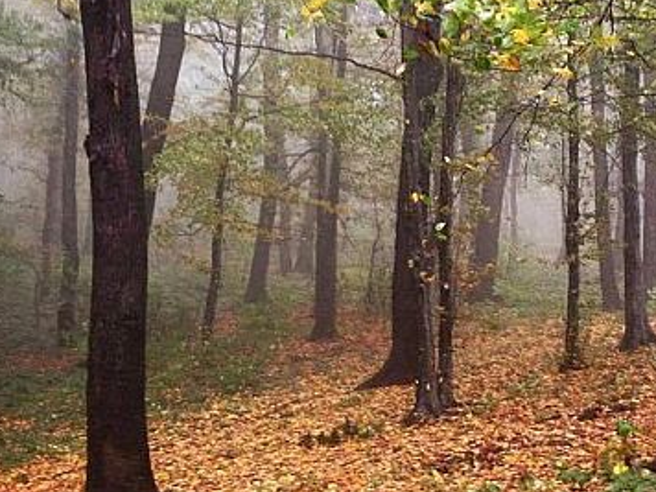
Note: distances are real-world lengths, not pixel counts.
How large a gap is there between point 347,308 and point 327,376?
241 inches

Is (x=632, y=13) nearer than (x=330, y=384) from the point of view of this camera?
Yes

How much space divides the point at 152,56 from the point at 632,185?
31093 mm

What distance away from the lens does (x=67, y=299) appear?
1870 centimetres

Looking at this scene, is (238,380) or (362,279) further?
(362,279)

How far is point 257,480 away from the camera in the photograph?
856 centimetres

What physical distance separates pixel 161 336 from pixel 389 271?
6094 mm

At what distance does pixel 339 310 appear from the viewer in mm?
20596

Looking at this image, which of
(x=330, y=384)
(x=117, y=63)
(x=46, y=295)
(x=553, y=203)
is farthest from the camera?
(x=553, y=203)

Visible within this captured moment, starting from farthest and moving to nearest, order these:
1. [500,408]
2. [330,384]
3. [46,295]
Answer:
1. [46,295]
2. [330,384]
3. [500,408]

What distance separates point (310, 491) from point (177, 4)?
400 inches

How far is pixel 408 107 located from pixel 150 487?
543cm

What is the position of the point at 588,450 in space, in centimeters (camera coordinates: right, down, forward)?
(254, 199, 762)

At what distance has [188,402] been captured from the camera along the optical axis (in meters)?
13.7

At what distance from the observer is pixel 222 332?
1869cm

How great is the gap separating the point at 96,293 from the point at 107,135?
4.76ft

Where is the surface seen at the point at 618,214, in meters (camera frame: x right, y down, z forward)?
(9.84, -1.06, 26.11)

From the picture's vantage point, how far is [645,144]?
14957 millimetres

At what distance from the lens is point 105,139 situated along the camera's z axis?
720 cm

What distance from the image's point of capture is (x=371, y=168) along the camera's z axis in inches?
864

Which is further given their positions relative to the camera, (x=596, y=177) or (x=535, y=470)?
(x=596, y=177)

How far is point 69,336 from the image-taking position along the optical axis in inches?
722

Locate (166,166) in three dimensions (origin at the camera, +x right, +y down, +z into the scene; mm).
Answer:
(-3176, -1590, 16059)
